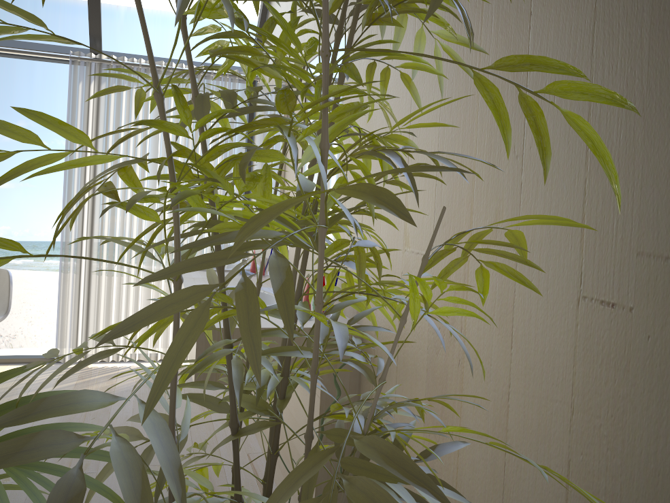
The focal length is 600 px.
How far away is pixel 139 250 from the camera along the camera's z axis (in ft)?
2.53

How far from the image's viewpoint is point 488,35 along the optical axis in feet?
4.17

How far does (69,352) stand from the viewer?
4.09m

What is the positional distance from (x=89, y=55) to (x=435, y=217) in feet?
10.9

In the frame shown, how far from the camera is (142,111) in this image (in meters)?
4.09

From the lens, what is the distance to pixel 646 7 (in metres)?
0.86

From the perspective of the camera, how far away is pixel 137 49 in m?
13.6

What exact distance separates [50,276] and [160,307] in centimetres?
1452

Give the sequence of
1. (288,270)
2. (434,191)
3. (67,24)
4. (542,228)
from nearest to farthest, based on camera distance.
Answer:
(288,270)
(542,228)
(434,191)
(67,24)

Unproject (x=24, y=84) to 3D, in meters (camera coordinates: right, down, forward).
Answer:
(-6.83, -3.67, 12.97)

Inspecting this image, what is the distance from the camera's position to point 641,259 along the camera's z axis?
0.87 metres

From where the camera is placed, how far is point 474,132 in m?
1.32

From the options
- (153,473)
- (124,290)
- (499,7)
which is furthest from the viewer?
(124,290)

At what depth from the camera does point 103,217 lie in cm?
404

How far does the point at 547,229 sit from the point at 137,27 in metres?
14.4

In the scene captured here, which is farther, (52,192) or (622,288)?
(52,192)

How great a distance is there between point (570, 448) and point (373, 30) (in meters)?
1.46

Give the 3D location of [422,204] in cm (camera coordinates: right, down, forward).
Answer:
(23, -12, 157)

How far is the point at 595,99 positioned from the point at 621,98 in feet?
0.10

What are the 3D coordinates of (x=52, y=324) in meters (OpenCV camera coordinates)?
(-6.36, 1.63, 13.65)

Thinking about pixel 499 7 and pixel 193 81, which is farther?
pixel 499 7

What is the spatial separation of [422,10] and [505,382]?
2.47 ft
